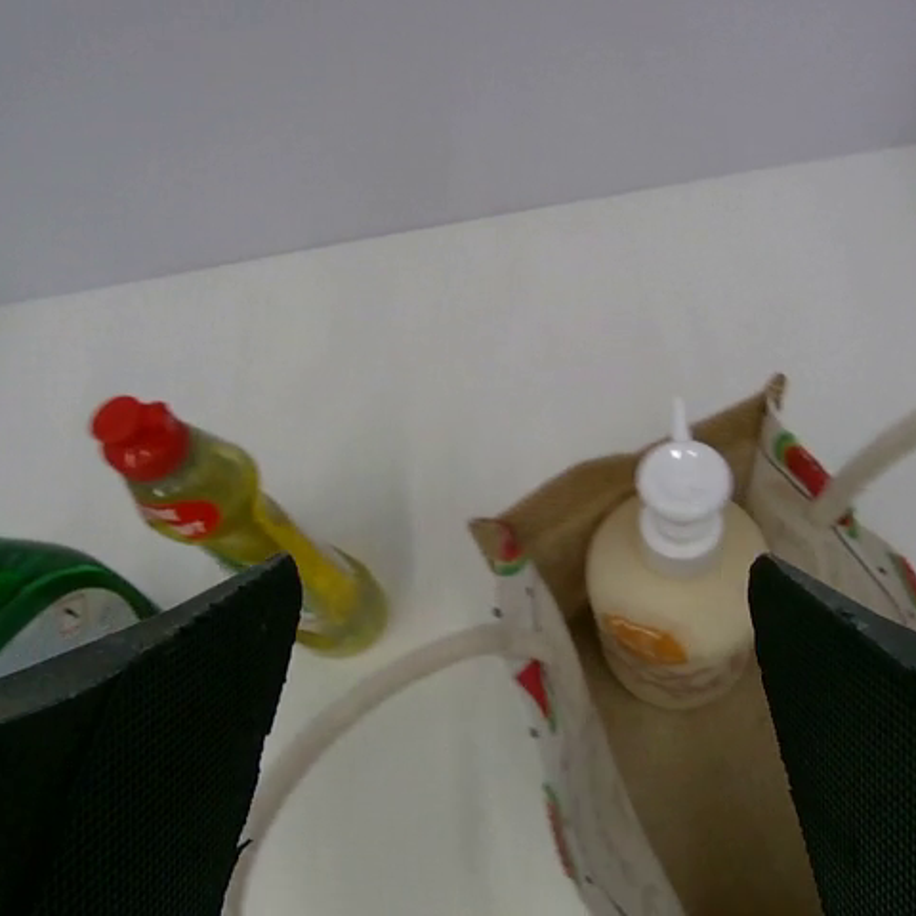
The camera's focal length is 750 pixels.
> How far must the end effector move forward until its tips are level with the canvas bag at x=668, y=806? Answer in m. Tell me briefly.
Still 0.025 metres.
> Distance, please: fingertips to the dark green bottle at x=12, y=602. Answer in m. Answer in a sentence.
That's about 0.284 metres.
> The canvas bag at x=668, y=806, relative to the gripper: left side or right side? Tell me briefly.
Right, judging by the image.
